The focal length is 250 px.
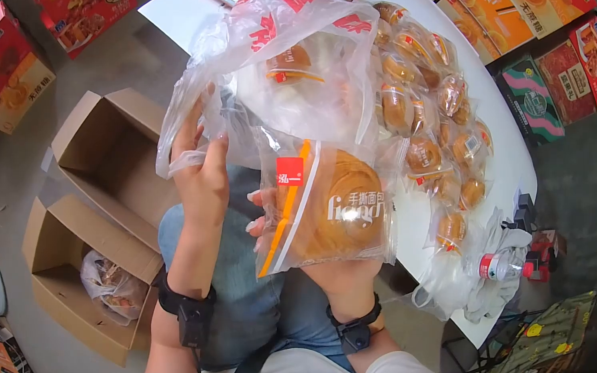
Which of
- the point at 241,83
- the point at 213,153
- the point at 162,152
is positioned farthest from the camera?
the point at 241,83

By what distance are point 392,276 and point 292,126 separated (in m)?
0.841

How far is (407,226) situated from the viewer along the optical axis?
473 mm

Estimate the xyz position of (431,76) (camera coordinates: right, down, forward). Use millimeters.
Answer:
(326, -257, 487)

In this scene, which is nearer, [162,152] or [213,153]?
[162,152]

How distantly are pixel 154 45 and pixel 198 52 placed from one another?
656mm

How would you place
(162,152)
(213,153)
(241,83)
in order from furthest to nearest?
(241,83), (213,153), (162,152)

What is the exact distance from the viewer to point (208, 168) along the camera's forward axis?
206 mm

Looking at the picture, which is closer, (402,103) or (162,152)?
(162,152)

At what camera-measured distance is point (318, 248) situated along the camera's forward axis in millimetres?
160

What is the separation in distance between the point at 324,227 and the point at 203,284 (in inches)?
6.78

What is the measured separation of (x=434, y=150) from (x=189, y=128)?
0.429 meters

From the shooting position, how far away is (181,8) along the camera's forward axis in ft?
1.294

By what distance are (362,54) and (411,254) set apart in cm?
40.8

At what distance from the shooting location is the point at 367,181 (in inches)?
6.47

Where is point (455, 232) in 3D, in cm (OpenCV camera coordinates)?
(34.4, 10.4, 45.0)

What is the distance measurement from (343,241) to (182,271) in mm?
176

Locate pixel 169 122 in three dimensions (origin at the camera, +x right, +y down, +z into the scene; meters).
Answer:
(-0.084, -0.042, 0.141)

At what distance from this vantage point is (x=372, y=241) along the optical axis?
17.5 centimetres

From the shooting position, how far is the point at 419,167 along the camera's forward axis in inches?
17.12

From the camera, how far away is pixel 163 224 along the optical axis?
0.976 ft

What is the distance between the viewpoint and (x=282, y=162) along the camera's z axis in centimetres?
14.9
